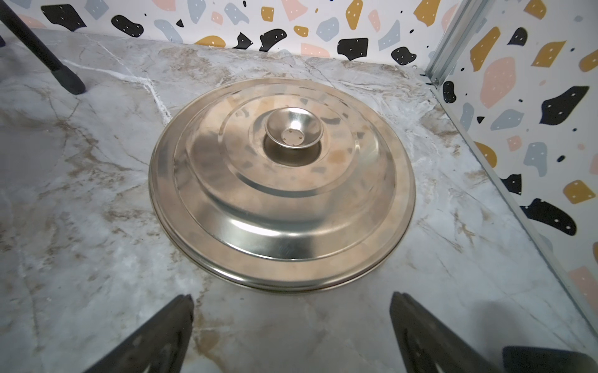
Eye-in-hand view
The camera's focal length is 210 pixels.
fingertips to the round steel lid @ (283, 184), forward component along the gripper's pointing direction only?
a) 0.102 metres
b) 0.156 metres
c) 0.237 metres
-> a) 0.102 metres
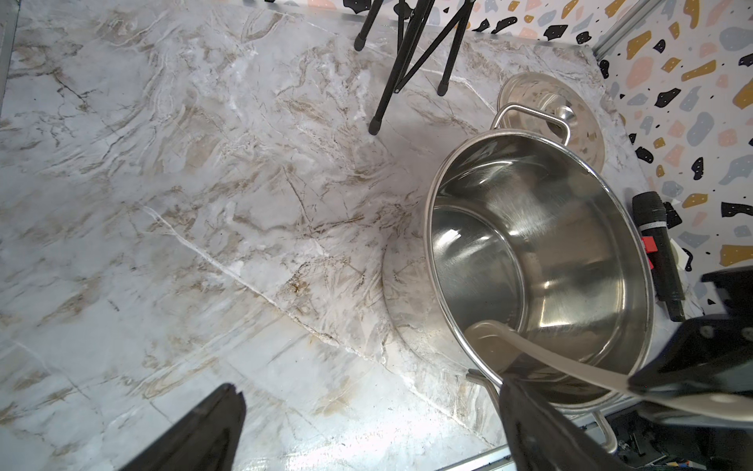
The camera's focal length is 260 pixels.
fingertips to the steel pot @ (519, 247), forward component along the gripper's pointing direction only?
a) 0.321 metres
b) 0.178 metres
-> a) 0.321 metres
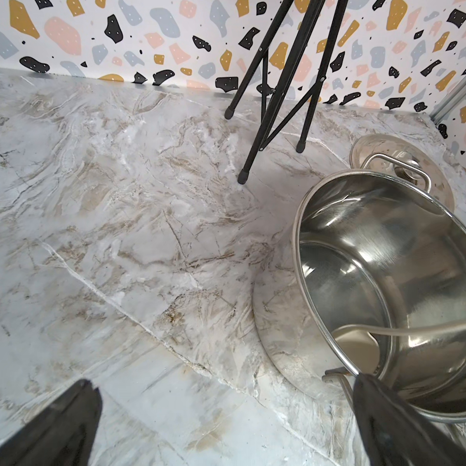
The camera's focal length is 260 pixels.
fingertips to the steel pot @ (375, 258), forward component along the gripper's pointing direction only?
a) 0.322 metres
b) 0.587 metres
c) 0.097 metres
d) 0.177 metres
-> a) 0.322 metres
